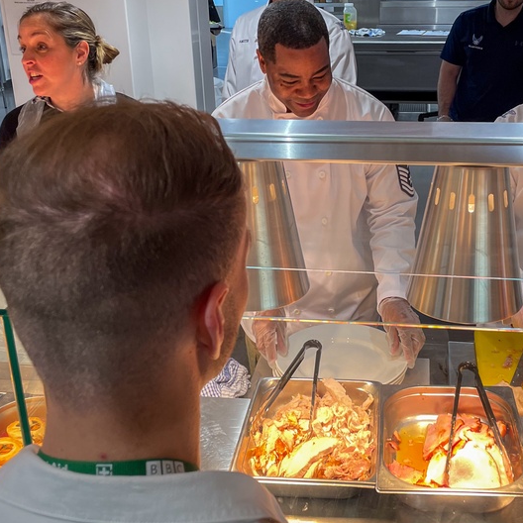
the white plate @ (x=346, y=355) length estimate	0.26 meters.
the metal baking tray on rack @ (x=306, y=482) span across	0.25 meters.
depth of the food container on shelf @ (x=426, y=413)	1.94 meters.
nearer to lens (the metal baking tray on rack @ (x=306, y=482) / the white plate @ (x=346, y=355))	The metal baking tray on rack.
